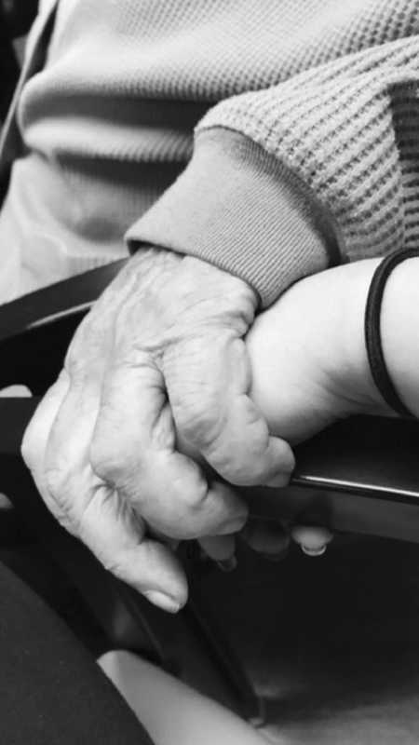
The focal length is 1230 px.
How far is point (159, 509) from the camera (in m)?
0.495
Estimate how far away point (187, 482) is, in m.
0.493
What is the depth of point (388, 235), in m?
0.538
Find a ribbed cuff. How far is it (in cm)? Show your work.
Location: (241, 215)
Opposite edges: (170, 187), (338, 256)
Span in the image = sqrt((338 - 170)**2 + (256 - 187)**2) = 182 px
True span ~ 8.0 cm
Distance from the camera = focal length * true span / span in the image = 1230 * 8.0 / 182 = 54.1 cm
